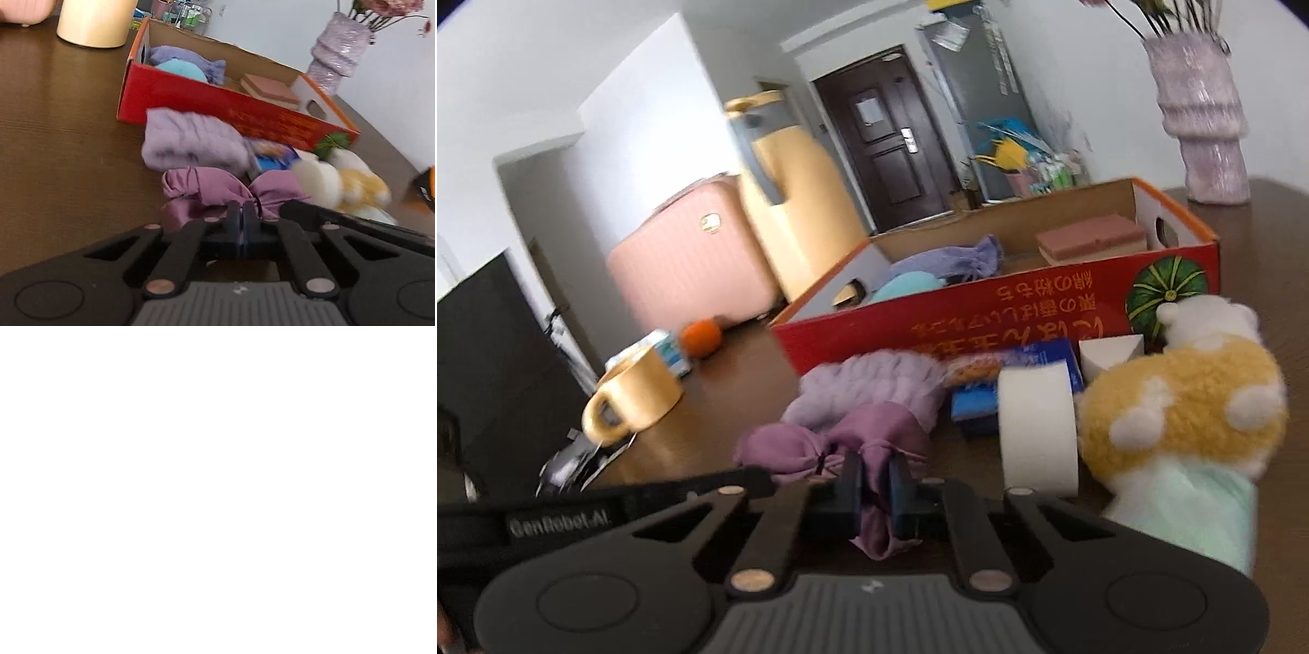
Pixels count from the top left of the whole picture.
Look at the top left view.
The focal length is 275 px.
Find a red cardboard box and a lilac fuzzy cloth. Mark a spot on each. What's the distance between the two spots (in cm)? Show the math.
Red cardboard box: at (184, 92), depth ≈ 27.3 cm
Lilac fuzzy cloth: at (192, 139), depth ≈ 24.3 cm
Difference in the image plane ≈ 5.0 cm
Depth difference = 27.3 - 24.3 = 3.0 cm
Total distance = √(difference in the image plane² + depth difference²) = √(5.0² + 3.0²) = 5.8 cm
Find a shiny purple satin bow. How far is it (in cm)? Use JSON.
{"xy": [206, 191], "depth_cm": 15.8}
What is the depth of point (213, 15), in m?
1.985
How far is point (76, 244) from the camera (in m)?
0.151
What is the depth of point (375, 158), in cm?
55.4
